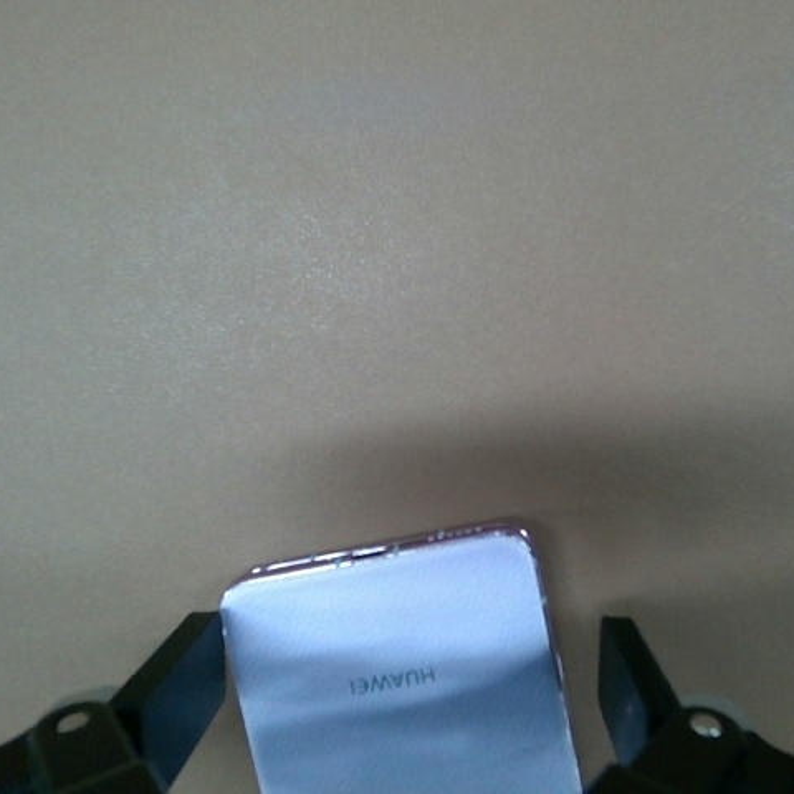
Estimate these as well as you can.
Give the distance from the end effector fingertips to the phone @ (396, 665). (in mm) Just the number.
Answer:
17
